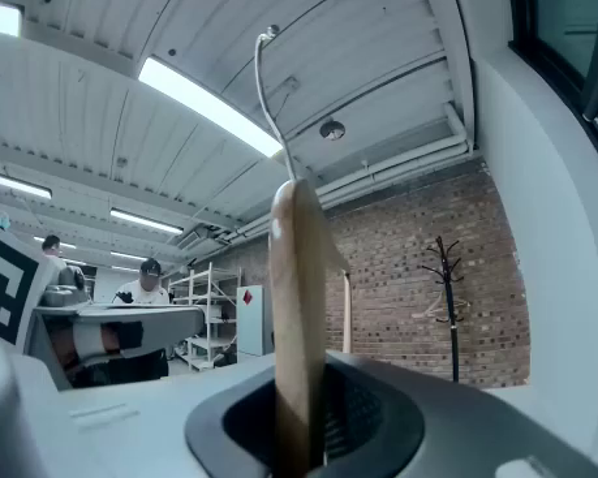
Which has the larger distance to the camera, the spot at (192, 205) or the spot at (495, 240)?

the spot at (192, 205)

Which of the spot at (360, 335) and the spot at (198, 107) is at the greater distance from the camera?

the spot at (360, 335)

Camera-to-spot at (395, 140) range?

5.5 ft

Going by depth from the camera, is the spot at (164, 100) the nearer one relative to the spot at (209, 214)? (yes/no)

yes

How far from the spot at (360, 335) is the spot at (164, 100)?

9.2 ft

